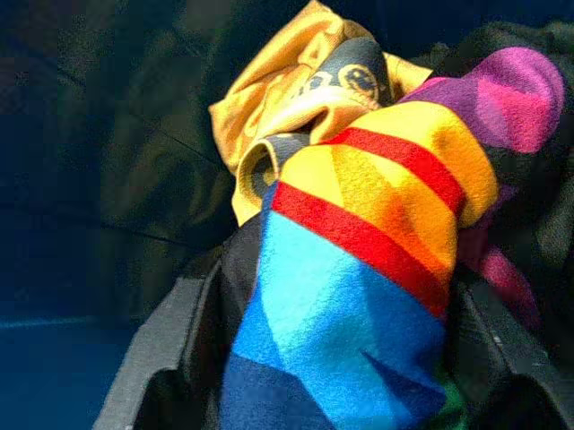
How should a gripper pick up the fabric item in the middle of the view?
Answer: Pinch a fold of the soft fabric between the fingers and lift it gently, checking that nothing else comes up with it.
Work out how far the point at (359, 270) is from the surface at (495, 215). I need it in cm. Use a full sentence.
Answer: A string stretched from the point at (359, 270) to the surface at (495, 215) would measure 4.8 cm.
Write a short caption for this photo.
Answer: A gripper closes in on a bundle of brightly coloured fabric.
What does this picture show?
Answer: It shows a close view of bunched-up fabric in blue, red, yellow, pink and purple, with dark gripper fingers on either side and a dark blue surface to the left.
